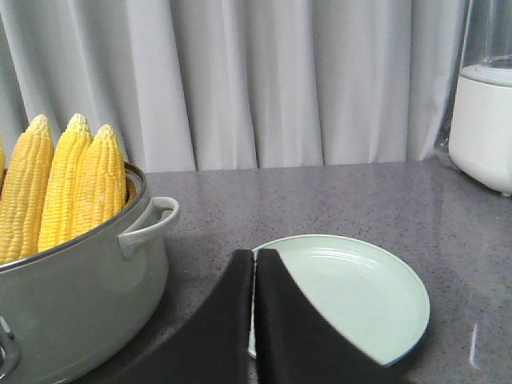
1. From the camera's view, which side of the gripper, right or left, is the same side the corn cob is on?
left
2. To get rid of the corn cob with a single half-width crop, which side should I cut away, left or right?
left
